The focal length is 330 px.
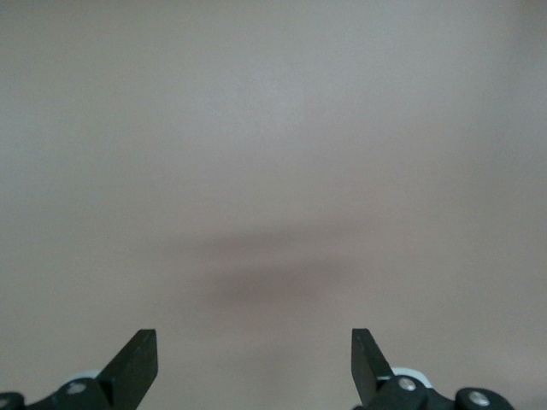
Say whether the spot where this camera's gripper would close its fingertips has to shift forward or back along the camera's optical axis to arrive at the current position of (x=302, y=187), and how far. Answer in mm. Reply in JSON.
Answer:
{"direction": "forward", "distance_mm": 404}

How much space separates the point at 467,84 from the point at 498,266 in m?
0.327

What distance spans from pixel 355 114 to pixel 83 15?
46.3 cm

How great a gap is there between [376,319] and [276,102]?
0.425 metres

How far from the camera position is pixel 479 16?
530mm

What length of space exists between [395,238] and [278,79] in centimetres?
33.9

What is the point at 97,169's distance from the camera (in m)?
0.559

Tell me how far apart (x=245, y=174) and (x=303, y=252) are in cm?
17.0

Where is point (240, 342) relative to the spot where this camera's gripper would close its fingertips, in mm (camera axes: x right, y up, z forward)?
(-55, -186, 446)

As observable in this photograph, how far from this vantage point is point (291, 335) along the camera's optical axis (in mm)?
610

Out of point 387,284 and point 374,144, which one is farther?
point 387,284

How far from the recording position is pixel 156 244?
58.0 centimetres

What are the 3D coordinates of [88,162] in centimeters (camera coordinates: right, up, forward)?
(-31.8, 7.8, 55.7)

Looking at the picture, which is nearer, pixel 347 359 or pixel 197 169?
pixel 197 169

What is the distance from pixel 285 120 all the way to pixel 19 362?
0.657 metres

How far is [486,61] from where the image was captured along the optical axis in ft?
1.773

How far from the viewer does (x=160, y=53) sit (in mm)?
531

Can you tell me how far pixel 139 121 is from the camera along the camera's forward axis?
54.7 cm

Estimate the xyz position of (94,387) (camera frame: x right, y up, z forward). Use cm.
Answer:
(-5.9, -5.8, 10.7)

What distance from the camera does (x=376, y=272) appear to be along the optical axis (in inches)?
23.35

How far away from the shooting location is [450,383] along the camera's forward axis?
0.629 m

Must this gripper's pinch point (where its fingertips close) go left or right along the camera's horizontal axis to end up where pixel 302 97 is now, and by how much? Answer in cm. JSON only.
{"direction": "right", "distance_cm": 5.5}

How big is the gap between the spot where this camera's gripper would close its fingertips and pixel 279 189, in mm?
415

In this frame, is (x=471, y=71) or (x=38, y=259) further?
(x=38, y=259)

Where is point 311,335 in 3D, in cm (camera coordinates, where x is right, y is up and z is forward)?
(6.5, -23.4, 61.0)
